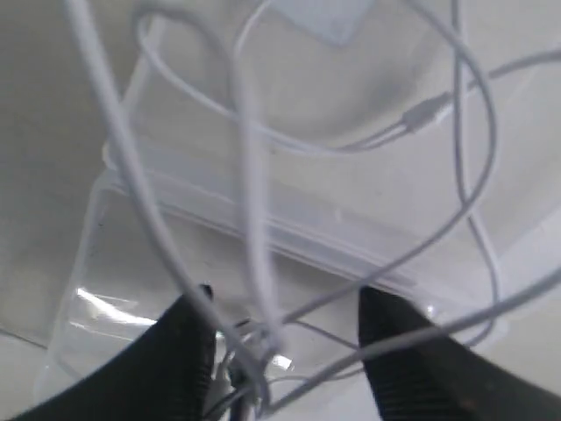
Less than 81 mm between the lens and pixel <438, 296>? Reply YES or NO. NO.
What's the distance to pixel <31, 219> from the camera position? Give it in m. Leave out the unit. 0.118
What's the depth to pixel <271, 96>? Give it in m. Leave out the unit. 0.096
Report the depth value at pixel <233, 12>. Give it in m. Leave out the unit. 0.085
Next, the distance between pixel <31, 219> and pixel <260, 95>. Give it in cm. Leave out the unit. 7.3
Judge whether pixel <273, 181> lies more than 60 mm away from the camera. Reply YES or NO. YES.
